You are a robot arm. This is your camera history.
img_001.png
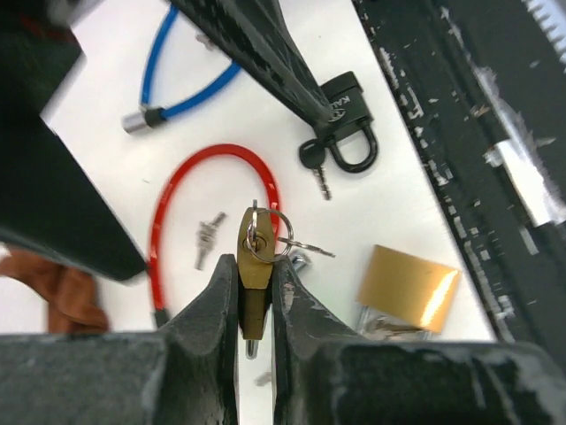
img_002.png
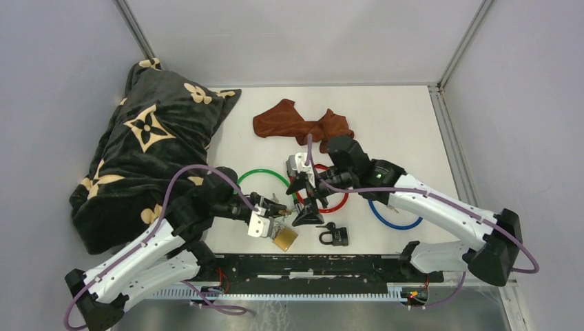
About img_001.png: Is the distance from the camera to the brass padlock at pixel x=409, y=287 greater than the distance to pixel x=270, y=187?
nope

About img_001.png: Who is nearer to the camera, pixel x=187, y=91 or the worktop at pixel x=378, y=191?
the worktop at pixel x=378, y=191

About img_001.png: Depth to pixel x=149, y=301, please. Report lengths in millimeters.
444 mm

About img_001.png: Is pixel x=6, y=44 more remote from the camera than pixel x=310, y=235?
nope

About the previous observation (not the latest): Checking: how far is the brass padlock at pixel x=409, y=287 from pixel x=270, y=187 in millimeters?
162 mm

